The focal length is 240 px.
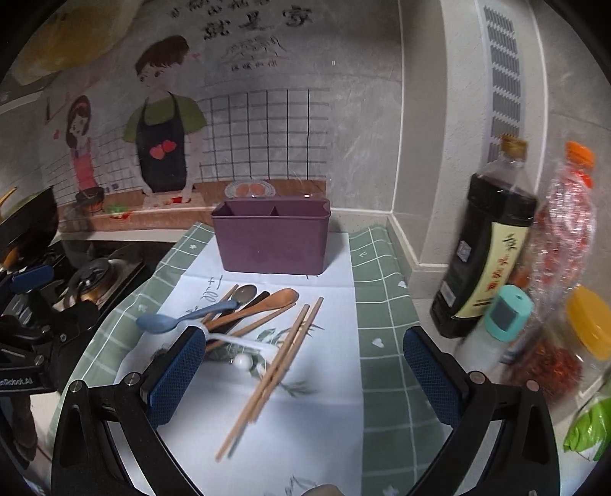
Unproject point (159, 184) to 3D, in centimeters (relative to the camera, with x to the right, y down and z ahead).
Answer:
(-36.9, -19.0, 49.4)

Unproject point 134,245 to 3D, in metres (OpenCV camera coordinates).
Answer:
(-0.339, -0.027, 0.382)

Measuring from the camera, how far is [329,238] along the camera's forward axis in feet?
1.611

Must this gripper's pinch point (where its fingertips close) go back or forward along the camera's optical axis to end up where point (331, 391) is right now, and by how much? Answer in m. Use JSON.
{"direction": "forward", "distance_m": 0.089}

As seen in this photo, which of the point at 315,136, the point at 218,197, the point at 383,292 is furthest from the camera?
the point at 218,197

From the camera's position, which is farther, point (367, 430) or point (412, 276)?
point (412, 276)

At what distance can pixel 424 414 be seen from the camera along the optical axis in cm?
17.6

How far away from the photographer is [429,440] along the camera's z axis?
0.150 m

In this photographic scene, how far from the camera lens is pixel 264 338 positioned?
0.929 ft

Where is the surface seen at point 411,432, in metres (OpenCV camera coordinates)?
(0.103, 0.168, 0.163)

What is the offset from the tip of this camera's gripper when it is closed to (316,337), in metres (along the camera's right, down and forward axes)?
(0.014, 0.062, 0.158)

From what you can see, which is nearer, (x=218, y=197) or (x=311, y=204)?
(x=311, y=204)

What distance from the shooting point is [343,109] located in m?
0.378

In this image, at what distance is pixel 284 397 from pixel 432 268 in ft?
0.881

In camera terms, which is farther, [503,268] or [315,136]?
[315,136]

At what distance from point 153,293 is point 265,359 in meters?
0.220

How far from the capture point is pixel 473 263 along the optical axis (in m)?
0.212

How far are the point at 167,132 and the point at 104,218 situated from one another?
15.58 inches

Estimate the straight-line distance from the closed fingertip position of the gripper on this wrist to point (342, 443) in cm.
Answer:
14.5

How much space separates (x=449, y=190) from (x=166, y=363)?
1.083ft

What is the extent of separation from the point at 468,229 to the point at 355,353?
0.197 metres

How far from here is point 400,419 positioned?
0.180 meters

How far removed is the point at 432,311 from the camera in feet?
0.988

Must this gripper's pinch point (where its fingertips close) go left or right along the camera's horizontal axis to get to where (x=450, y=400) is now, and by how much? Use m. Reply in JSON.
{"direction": "right", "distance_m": 0.049}

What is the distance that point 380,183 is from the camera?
1.484 ft

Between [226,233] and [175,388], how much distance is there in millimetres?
308

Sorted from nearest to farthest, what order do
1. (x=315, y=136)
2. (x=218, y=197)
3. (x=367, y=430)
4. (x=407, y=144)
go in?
(x=367, y=430)
(x=407, y=144)
(x=315, y=136)
(x=218, y=197)
